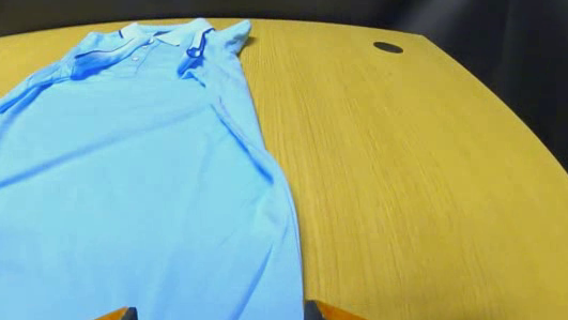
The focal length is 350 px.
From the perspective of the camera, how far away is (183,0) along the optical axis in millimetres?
612

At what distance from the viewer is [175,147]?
0.958 ft

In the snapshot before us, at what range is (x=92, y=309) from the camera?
6.25 inches

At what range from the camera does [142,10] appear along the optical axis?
0.611 metres

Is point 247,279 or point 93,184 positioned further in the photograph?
point 93,184

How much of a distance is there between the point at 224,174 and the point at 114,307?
5.63 inches

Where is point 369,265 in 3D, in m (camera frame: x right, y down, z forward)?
(0.058, 0.076, 0.207)

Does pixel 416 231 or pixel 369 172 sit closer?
pixel 416 231

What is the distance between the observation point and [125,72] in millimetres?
409

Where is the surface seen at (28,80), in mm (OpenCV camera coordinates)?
(-339, -128, 355)

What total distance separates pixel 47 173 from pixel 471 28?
93.5cm

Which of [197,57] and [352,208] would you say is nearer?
[352,208]

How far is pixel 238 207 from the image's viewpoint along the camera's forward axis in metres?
0.241

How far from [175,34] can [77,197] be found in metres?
0.405

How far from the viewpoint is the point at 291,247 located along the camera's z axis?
21.0 centimetres

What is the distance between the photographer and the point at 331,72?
45.0 centimetres

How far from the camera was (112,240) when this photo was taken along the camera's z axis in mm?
203

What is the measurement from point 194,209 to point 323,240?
0.310 feet

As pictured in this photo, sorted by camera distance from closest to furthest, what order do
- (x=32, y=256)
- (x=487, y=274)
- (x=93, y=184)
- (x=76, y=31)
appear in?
(x=32, y=256) → (x=487, y=274) → (x=93, y=184) → (x=76, y=31)

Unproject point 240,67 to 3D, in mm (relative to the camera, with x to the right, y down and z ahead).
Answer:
(-54, -137, 431)

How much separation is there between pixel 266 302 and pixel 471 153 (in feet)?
0.888

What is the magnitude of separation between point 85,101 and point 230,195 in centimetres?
24.0

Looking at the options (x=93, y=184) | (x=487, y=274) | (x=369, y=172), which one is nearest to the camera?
(x=487, y=274)
